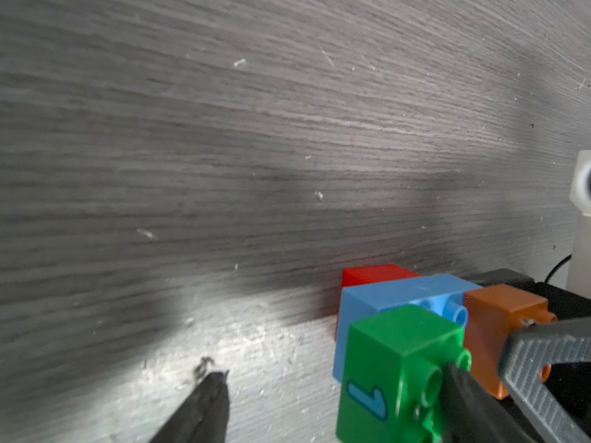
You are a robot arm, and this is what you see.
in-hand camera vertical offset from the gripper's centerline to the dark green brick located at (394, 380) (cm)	up: 1.5
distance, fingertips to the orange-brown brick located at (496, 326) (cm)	6.5
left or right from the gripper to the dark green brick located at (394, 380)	right
